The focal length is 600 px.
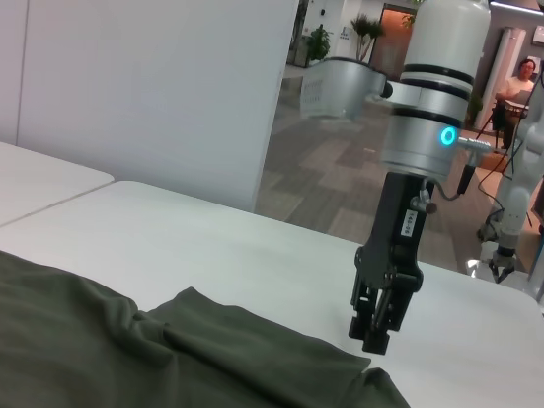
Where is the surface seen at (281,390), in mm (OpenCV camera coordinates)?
(7, 135, 432)

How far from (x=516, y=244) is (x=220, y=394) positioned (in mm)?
1714

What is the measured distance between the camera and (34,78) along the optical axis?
0.91m

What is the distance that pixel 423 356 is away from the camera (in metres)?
0.55

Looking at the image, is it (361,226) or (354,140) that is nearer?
(361,226)

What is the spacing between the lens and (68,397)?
0.39 m

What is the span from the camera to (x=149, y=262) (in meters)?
0.62

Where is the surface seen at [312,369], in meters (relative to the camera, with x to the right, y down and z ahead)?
(0.032, 0.131, 0.472)

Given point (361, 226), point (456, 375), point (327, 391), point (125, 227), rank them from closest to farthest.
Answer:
point (327, 391) < point (456, 375) < point (125, 227) < point (361, 226)

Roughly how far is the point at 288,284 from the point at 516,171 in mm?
1438

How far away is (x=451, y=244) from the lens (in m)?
3.15

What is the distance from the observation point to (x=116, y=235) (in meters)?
0.67

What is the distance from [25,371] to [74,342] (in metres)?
0.05

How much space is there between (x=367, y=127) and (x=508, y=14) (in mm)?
1933

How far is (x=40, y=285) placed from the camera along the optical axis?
1.715 feet

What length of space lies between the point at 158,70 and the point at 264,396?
22.23 inches

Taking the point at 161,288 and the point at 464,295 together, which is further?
the point at 464,295

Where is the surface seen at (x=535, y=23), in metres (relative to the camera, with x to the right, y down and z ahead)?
(2.754, -1.891, 6.449)

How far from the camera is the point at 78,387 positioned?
402mm

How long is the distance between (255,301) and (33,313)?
204 mm

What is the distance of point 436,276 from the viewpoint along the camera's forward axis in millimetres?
758

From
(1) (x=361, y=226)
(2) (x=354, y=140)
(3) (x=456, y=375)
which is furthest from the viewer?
(2) (x=354, y=140)

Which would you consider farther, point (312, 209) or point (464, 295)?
point (312, 209)
